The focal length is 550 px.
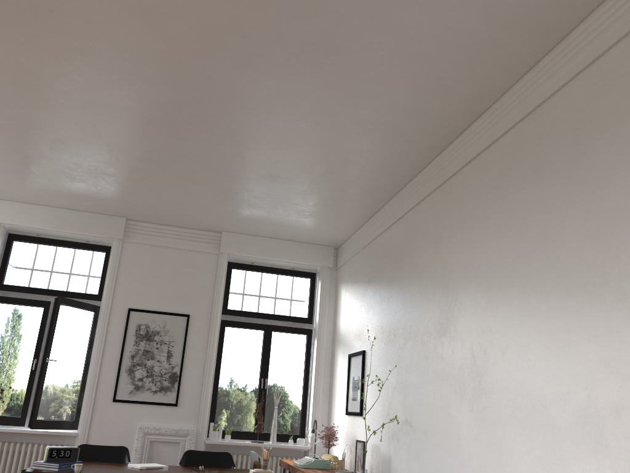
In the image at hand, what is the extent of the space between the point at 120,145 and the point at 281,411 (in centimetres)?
469

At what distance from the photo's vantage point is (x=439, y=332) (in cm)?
510

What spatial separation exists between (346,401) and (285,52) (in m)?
4.99

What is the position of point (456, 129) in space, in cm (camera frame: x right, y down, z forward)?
(132, -111, 509)

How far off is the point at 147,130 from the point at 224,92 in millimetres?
1192

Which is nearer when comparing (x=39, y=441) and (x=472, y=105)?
(x=472, y=105)

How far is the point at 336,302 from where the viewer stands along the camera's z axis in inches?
344

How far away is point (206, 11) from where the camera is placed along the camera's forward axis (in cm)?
380

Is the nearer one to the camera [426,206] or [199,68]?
[199,68]

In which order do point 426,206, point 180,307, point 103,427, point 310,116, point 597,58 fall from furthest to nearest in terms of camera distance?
point 180,307, point 103,427, point 426,206, point 310,116, point 597,58

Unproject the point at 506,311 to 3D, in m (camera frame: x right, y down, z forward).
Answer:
(1.43, 0.48, 4.09)

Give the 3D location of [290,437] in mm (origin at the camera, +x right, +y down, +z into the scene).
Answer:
(-380, 2882, 8319)

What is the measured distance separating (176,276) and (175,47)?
4.64 metres

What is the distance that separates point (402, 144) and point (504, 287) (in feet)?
6.38

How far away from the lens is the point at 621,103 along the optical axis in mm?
3226

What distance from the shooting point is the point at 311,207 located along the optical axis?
7268 mm

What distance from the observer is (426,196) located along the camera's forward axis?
19.0 ft

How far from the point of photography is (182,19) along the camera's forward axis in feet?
12.8

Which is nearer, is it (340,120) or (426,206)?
(340,120)

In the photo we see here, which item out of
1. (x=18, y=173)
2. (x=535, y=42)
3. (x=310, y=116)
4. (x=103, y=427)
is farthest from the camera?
(x=103, y=427)

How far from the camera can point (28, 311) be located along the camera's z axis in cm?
791

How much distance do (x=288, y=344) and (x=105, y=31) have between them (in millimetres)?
5717

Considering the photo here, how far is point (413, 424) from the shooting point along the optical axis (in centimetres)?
536
